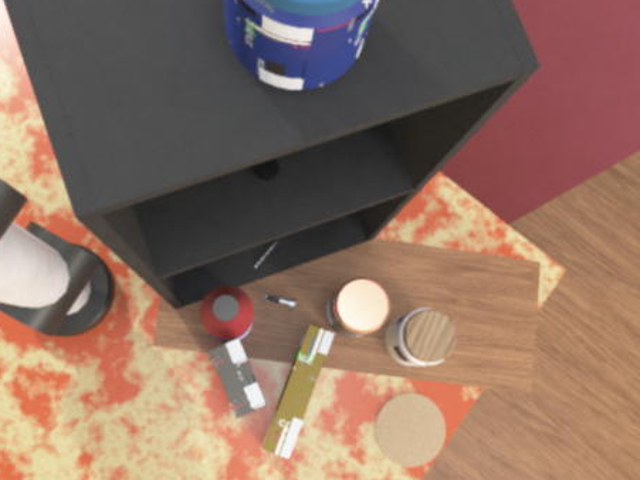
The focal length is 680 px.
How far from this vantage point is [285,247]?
99.6 centimetres

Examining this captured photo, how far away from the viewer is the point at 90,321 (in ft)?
3.035

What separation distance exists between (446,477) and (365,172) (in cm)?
120.3

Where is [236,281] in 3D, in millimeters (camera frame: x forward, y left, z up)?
(979, 120, -60)

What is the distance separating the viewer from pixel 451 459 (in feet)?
5.590

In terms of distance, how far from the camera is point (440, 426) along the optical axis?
980 millimetres

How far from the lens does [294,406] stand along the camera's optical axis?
36.32 inches

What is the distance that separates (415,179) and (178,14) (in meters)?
0.354

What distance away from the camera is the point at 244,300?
84.2 centimetres

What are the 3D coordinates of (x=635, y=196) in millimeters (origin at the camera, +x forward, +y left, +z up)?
(1895, -872, 120)

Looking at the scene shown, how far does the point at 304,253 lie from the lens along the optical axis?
998 mm

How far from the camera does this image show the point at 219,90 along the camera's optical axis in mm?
422

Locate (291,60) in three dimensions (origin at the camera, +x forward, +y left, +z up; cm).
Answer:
(38.2, 1.6, 10.0)

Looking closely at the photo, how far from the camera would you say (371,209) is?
36.60 inches
